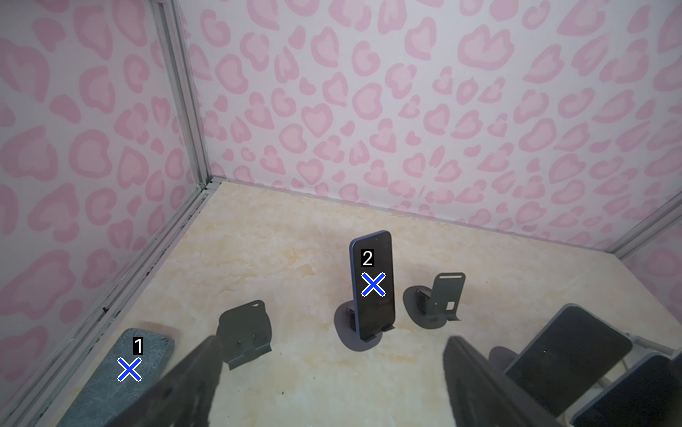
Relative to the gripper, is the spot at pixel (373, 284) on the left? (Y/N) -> N
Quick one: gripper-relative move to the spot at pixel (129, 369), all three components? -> left by 25.1 centimeters, down by 21.0 centimeters and forward by 12.6 centimeters
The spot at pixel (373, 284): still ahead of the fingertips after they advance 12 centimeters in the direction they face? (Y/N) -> Y
